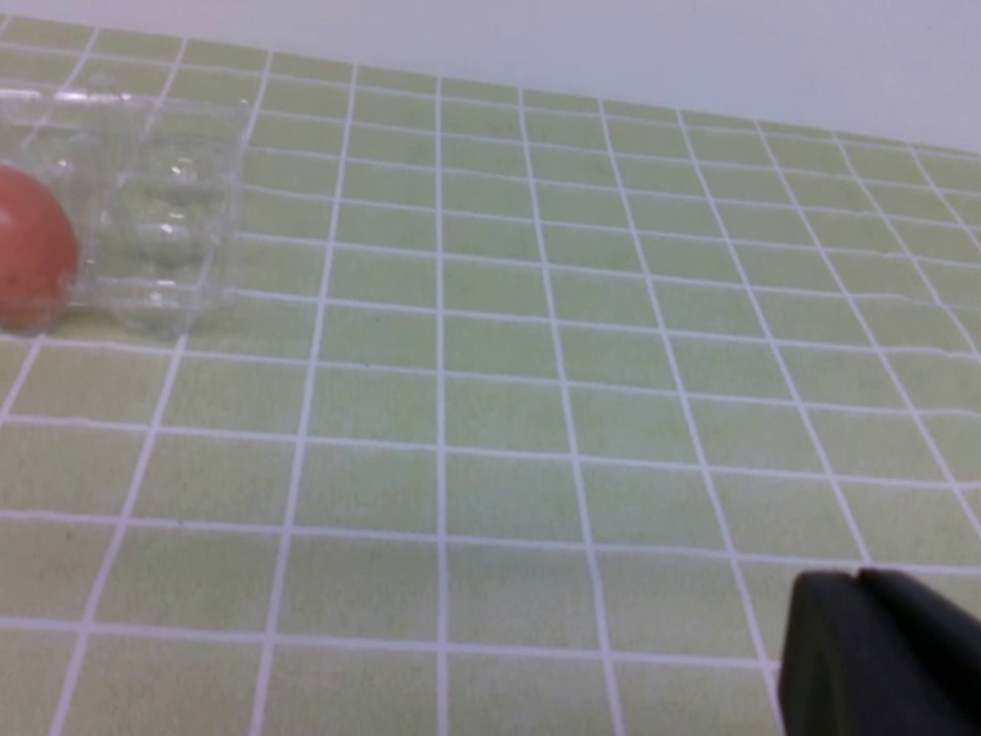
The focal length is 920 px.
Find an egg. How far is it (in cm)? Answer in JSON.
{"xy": [39, 244], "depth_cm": 31.1}
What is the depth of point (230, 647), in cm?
25.1
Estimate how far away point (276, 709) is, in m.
0.240
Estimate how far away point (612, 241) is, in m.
0.429
